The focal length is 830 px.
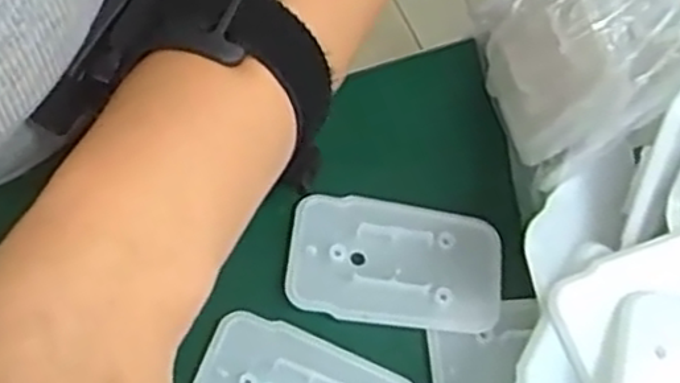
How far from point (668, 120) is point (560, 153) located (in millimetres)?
31

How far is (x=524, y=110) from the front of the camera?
0.293 meters

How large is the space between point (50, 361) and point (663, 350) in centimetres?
16.8

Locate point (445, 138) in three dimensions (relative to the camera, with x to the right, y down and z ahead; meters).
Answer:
(0.039, -0.021, 0.331)

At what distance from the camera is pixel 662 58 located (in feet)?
0.873

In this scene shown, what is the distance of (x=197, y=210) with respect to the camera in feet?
0.703

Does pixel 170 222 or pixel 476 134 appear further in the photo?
pixel 476 134

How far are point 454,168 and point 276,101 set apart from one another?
0.106m

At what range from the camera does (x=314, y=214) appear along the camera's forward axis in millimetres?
293

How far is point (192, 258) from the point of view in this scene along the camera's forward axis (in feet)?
0.693

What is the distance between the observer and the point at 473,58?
13.12 inches

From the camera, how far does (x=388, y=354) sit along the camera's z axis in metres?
0.274

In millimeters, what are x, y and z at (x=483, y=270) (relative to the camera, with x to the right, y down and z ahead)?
(47, 26, 287)

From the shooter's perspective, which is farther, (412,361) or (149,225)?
(412,361)

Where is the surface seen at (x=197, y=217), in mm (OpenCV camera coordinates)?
(-37, 7, 214)

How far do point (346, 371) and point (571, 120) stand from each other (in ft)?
0.347

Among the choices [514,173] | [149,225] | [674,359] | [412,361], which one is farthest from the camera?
[514,173]

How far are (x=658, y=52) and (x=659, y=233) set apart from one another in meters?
0.054

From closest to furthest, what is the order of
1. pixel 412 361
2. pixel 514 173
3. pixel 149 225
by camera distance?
pixel 149 225, pixel 412 361, pixel 514 173

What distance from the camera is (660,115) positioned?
0.256 m

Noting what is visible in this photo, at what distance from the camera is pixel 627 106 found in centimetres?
26.4

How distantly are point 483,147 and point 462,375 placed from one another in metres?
0.090

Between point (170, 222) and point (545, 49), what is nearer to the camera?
point (170, 222)
